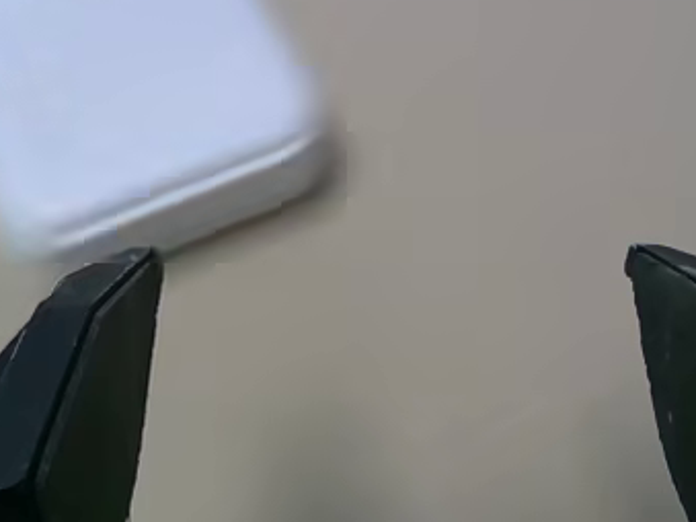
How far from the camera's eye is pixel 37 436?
7.8 centimetres

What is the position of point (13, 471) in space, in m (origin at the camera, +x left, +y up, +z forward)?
(0.031, -0.019, 0.074)

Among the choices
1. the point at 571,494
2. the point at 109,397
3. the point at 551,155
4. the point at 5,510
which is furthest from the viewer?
the point at 551,155

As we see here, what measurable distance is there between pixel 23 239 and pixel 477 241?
0.382ft

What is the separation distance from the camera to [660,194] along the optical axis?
223 millimetres

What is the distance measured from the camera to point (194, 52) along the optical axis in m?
0.210

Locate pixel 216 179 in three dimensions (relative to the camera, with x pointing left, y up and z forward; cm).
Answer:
(3.4, 2.1, 20.3)

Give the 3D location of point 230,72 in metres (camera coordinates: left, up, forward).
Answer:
(0.031, 0.049, 0.209)

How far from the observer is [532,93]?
23.3cm

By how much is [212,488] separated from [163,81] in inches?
4.05

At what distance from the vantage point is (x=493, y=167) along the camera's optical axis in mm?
224

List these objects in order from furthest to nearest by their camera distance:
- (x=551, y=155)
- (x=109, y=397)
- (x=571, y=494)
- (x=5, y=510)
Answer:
(x=551, y=155), (x=571, y=494), (x=109, y=397), (x=5, y=510)

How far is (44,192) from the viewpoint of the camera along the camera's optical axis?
197 millimetres

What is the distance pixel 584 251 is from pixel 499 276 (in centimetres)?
2.4

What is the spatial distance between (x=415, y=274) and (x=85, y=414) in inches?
5.25

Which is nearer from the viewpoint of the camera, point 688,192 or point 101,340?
point 101,340

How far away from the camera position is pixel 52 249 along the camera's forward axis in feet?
0.649

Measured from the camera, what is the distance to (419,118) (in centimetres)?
22.8

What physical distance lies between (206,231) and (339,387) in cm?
5.4

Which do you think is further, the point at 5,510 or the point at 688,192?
the point at 688,192

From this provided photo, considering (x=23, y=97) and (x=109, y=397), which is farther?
(x=23, y=97)

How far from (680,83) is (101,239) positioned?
0.172m

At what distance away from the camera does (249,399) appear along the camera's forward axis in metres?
0.198
